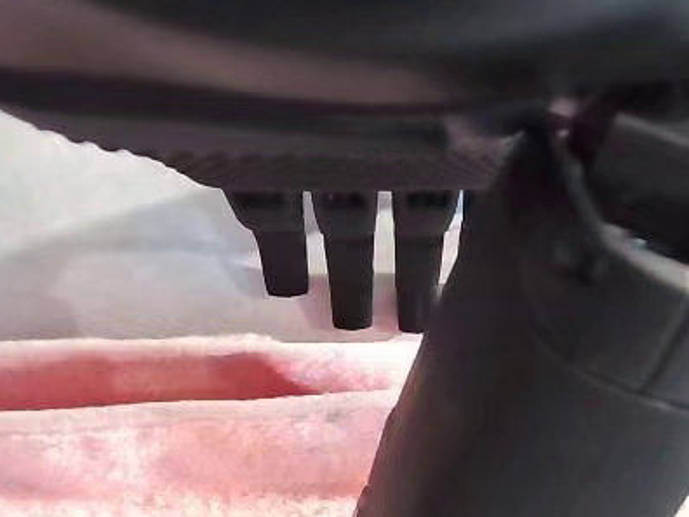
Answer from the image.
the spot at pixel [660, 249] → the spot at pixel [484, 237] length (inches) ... 0.7
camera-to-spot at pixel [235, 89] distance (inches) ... 2.3
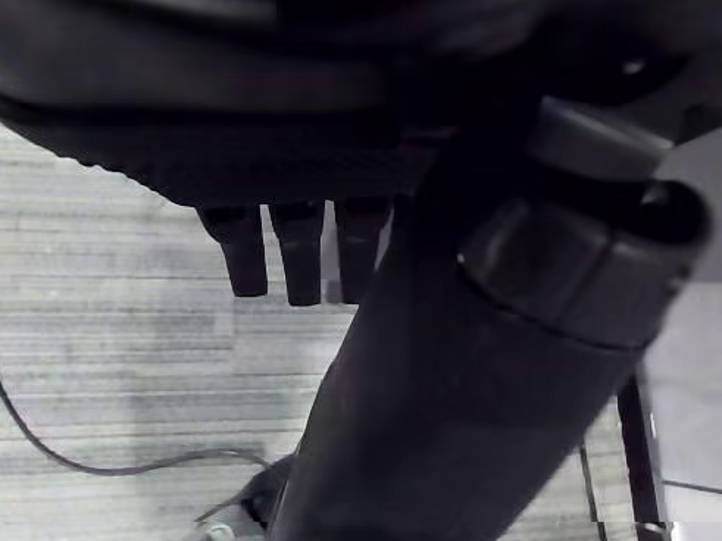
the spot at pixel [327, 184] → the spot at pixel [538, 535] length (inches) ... 26.3
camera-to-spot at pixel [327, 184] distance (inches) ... 3.1
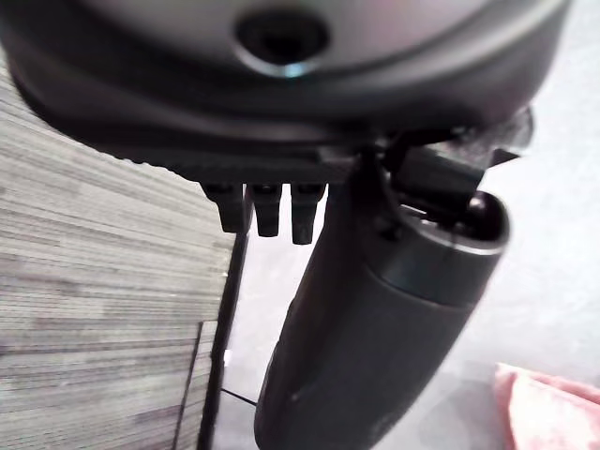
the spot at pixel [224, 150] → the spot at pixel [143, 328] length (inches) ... 29.9
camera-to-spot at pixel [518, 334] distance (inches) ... 17.9
